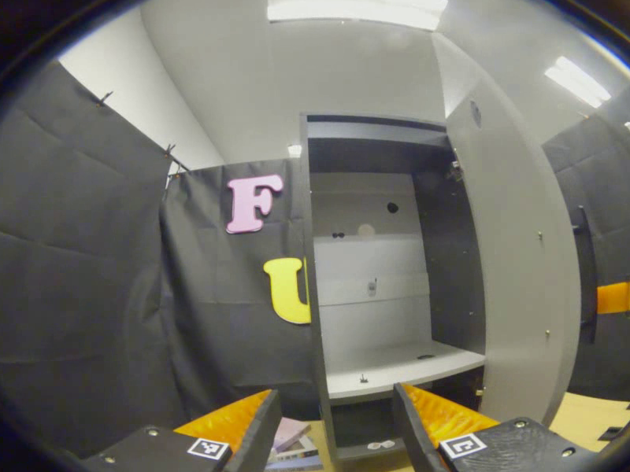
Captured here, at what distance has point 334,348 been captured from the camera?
628mm

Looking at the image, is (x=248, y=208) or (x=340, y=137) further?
(x=248, y=208)

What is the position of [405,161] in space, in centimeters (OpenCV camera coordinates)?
(26.3, -25.5, 68.2)

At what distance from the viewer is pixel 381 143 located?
571 millimetres

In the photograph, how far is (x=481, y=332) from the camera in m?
0.449

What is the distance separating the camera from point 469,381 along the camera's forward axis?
1.453 ft

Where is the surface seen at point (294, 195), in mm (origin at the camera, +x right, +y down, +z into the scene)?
(-106, -234, 1257)

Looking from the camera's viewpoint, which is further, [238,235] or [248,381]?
[238,235]

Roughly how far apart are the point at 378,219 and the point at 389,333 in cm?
38.6

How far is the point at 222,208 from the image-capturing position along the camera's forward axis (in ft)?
3.960

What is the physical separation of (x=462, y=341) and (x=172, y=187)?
149.6 cm

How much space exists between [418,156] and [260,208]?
807mm

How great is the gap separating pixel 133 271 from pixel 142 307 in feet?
0.578

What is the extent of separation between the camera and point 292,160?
135.7 cm

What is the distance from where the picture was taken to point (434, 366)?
0.461m

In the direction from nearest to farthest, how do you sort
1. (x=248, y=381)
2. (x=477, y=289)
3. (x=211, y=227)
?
1. (x=477, y=289)
2. (x=248, y=381)
3. (x=211, y=227)

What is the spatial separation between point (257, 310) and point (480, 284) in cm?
83.4

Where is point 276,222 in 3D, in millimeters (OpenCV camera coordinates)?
(-181, -76, 1184)

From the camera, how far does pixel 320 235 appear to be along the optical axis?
71.4 cm

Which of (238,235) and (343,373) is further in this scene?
(238,235)

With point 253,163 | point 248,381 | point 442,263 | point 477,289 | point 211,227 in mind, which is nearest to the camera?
point 477,289

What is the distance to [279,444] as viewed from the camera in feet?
1.594

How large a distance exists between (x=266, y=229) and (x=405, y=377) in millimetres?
917
